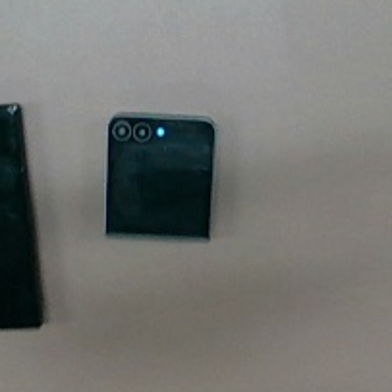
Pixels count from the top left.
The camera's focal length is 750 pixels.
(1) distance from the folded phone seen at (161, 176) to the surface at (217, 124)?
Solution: ~51 millimetres
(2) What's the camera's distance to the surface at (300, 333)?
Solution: ~540 millimetres
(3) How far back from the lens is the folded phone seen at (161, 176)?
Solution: ~508 millimetres
